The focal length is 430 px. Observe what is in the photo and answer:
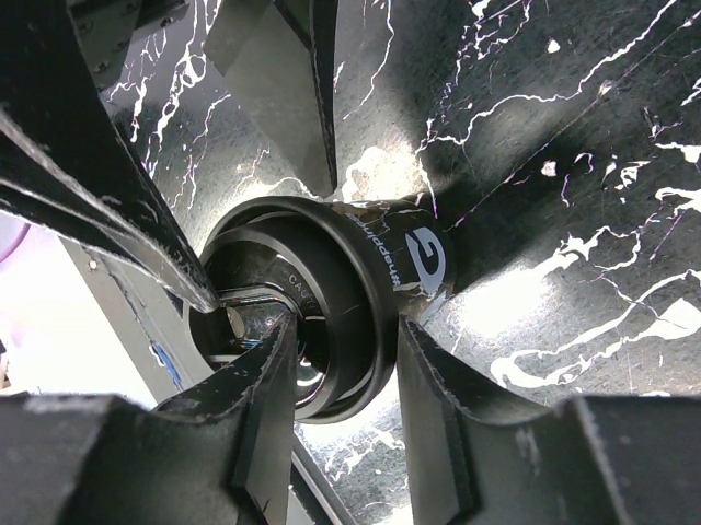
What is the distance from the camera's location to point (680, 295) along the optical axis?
0.169 m

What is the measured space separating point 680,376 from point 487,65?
15.6cm

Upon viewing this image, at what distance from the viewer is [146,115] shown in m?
0.343

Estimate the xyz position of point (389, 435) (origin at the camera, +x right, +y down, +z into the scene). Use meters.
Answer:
(0.022, 0.109, 0.275)

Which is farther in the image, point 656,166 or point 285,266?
point 656,166

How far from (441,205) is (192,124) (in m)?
0.203

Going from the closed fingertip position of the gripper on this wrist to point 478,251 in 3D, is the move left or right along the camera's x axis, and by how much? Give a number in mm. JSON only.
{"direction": "right", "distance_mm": 63}

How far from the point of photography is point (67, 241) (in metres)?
0.470

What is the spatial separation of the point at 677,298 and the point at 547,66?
0.355 feet

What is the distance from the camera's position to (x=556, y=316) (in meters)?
0.198

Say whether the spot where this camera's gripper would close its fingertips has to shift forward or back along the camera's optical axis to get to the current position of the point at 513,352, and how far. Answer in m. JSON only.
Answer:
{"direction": "forward", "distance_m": 0.065}

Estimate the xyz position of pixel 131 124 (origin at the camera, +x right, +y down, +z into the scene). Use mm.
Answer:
(-187, -120, 357)

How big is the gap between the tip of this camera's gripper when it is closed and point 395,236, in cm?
3.9

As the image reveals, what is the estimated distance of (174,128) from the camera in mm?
326

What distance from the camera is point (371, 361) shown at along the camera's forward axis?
0.143 meters

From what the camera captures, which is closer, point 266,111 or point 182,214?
point 266,111

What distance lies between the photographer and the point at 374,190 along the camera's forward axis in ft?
0.783

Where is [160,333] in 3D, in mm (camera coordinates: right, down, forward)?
(-184, 63, 405)

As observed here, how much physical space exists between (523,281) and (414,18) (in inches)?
5.35

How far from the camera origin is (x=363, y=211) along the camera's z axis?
16.9 centimetres

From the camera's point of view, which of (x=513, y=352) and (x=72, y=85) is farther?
(x=513, y=352)

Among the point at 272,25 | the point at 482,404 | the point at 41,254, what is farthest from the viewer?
the point at 41,254

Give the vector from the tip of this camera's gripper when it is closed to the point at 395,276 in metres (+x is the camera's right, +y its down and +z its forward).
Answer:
(0.016, -0.016, 0.004)

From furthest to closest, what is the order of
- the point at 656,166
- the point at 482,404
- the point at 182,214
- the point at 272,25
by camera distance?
1. the point at 182,214
2. the point at 656,166
3. the point at 272,25
4. the point at 482,404

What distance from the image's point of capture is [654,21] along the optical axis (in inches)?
6.07

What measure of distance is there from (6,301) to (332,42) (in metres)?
0.745

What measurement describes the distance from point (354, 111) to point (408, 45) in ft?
0.142
